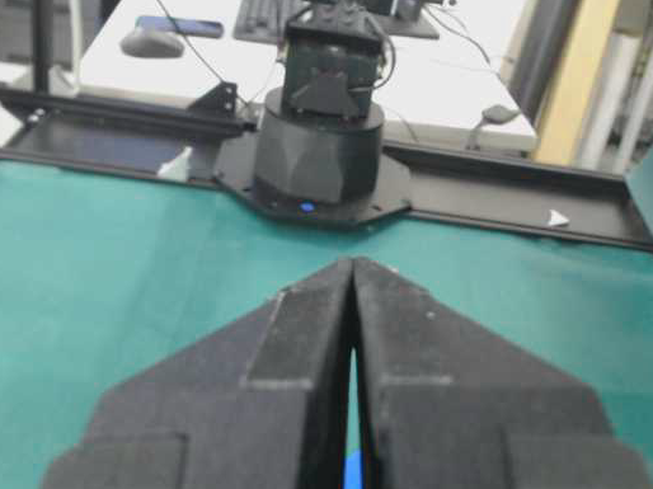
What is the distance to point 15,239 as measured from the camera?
0.659 metres

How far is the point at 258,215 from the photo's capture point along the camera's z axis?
738mm

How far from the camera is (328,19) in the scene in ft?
2.037

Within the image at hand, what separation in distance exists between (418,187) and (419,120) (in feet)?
0.703

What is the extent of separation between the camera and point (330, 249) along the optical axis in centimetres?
70.0

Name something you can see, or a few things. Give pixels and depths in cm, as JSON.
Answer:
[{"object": "keyboard", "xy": [267, 12], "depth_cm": 135.0}]

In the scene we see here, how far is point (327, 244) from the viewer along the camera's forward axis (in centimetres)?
70.8

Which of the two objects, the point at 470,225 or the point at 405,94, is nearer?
the point at 470,225

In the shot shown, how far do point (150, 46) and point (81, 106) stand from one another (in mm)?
260

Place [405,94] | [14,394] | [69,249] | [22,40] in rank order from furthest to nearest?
[22,40] > [405,94] > [69,249] > [14,394]

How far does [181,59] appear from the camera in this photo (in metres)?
1.116

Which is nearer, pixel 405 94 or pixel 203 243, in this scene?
pixel 203 243

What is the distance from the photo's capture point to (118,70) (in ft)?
3.429

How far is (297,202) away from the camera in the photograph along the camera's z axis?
725 millimetres

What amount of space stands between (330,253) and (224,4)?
0.813 metres

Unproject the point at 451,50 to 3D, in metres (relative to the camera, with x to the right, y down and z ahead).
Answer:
(0.201, -0.312, 1.323)

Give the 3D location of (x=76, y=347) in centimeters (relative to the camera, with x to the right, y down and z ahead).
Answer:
(-16.5, 6.8, 55.1)

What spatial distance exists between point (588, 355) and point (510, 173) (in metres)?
0.317
